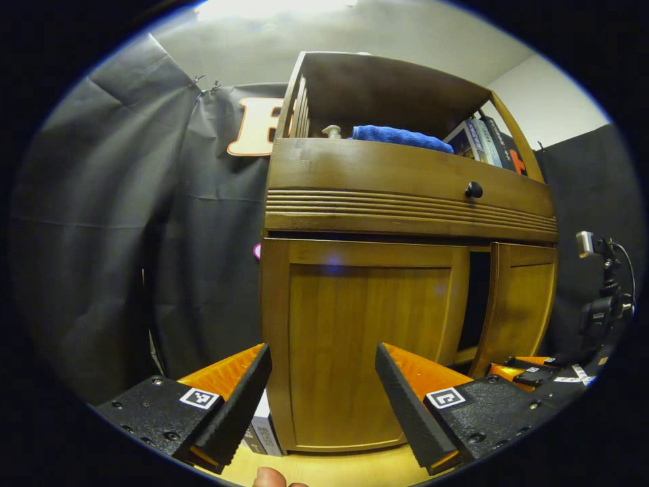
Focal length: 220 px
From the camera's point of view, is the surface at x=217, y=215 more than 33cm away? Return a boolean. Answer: true
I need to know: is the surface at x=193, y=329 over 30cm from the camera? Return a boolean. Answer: true
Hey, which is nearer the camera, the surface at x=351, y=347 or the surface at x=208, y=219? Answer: the surface at x=351, y=347
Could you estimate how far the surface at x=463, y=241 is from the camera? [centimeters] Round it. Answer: 26cm
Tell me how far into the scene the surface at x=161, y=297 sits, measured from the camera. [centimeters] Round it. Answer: 46cm
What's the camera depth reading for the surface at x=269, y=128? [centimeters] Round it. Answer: 63cm
